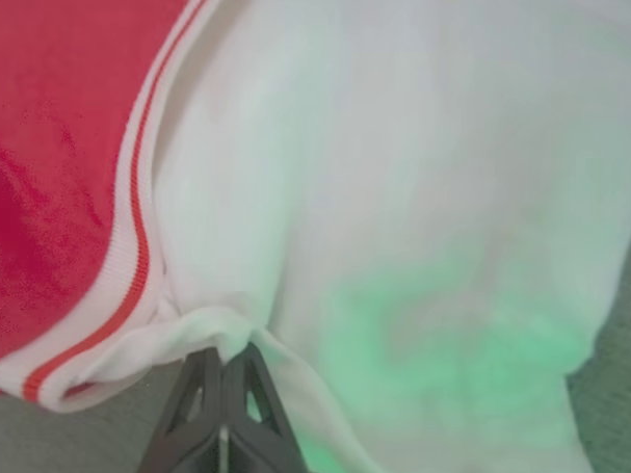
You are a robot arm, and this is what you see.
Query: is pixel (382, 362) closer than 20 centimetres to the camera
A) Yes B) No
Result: A
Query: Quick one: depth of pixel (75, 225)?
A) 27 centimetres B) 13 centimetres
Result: B
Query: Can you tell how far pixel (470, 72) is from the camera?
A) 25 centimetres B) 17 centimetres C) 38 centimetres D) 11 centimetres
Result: D
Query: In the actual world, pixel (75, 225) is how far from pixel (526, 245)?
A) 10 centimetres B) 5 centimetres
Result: A
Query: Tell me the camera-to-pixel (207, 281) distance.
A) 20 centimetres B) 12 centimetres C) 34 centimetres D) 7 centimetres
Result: B
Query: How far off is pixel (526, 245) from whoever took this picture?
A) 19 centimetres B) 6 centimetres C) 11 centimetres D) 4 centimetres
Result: C
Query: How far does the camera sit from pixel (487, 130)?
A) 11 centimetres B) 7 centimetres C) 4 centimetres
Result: A
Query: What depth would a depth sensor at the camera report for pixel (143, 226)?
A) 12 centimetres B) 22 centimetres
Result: A
